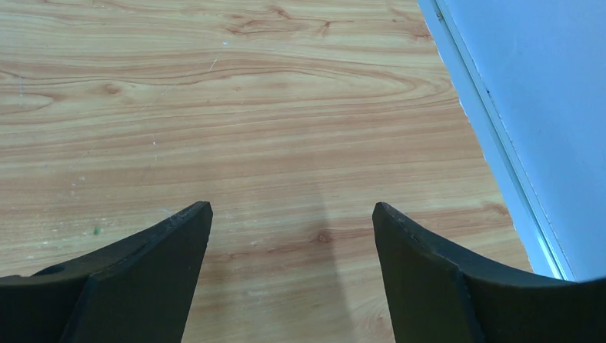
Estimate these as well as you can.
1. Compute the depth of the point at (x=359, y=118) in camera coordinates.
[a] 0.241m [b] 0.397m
a
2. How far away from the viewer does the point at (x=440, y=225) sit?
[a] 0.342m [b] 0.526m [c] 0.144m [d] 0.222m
d
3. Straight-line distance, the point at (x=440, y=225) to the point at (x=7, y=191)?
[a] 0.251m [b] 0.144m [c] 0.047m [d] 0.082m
a
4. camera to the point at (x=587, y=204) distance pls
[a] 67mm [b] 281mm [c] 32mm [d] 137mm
b
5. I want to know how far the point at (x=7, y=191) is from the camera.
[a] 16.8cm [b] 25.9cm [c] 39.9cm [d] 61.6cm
a
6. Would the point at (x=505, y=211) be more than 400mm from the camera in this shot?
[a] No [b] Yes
a
